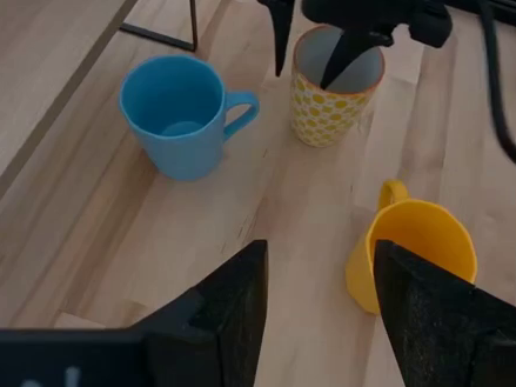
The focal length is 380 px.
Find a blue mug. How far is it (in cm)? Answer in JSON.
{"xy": [175, 98], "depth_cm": 37.1}
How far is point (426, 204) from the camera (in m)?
0.306
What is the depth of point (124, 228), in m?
0.361
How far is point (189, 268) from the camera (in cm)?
35.5
